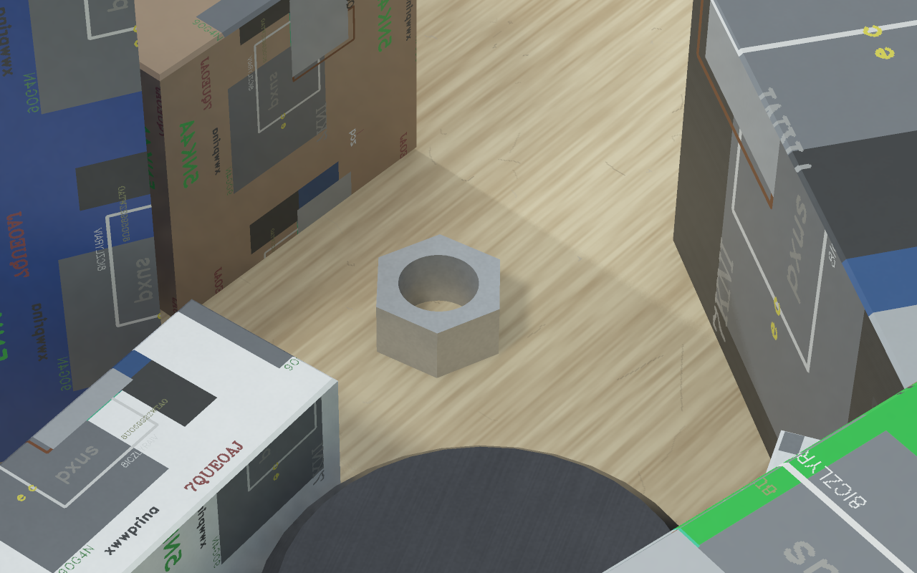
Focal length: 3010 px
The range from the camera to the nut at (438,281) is 25.3 in.
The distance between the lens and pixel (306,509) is 22.1 in.
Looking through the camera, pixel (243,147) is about 24.6 in away.
